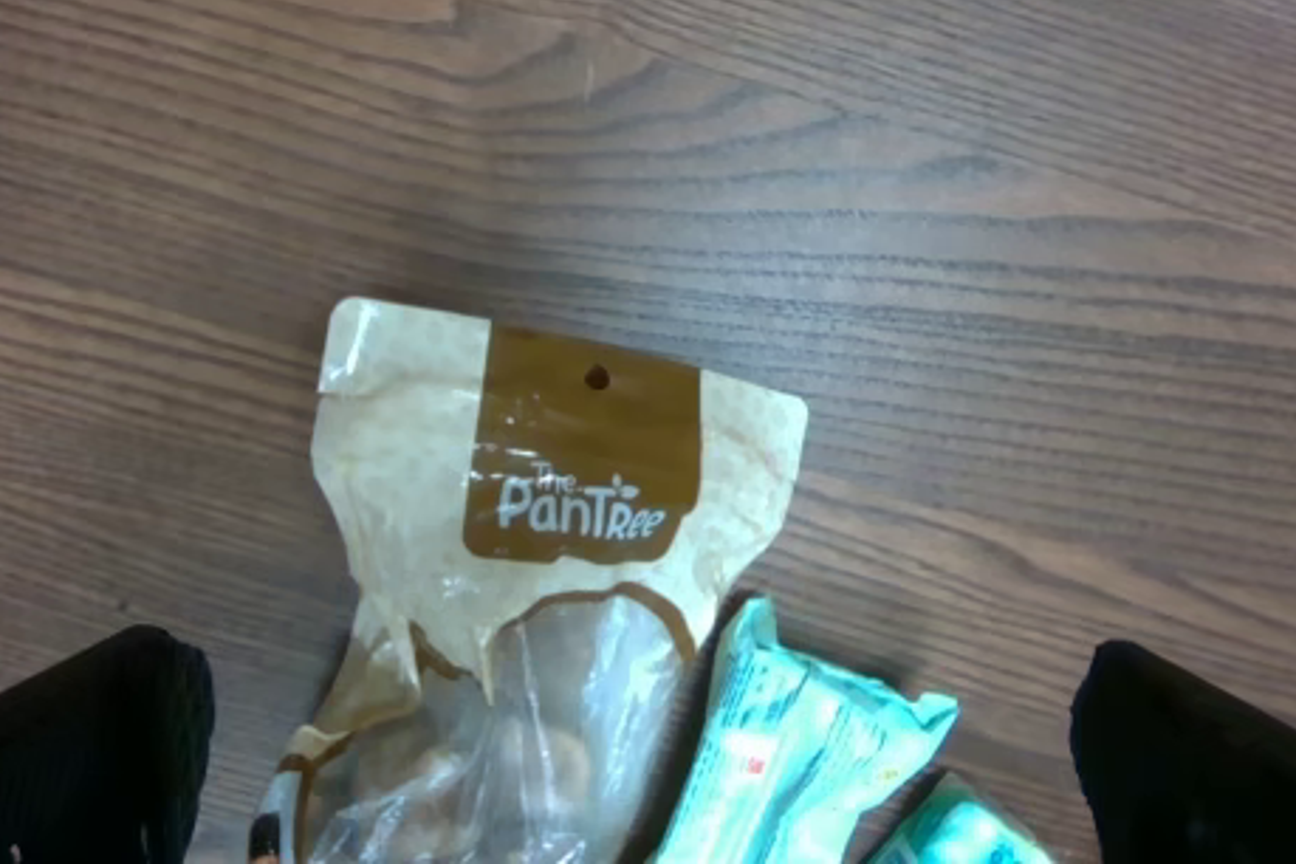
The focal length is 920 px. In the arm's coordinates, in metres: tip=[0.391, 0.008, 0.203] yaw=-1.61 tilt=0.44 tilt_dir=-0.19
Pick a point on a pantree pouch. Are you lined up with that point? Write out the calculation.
Pantree pouch: at (557, 472)
Where the gripper would land: (585, 469)
Gap right in the picture: about -0.008 m
Gap up in the picture: about 0.000 m
Picture right, in the arm's axes = (cos(yaw), sin(yaw)) = (cos(-1.61), sin(-1.61)) = (-0.039, -0.999)
Picture up, in the arm's axes = (-sin(yaw), cos(yaw)) = (0.999, -0.039)
Move = gap right * picture right + gap up * picture up = -0.008 * (-0.039, -0.999) + 0.000 * (0.999, -0.039) = (0.000, 0.008) m
Goal = tip + move = (0.391, 0.008) + (0.000, 0.008) = (0.391, 0.016) m
Length of the move = sqrt(0.000^2 + 0.008^2) = 0.008 m
Lined up (within 0.02 m)? 0.008 < 0.02, so yes
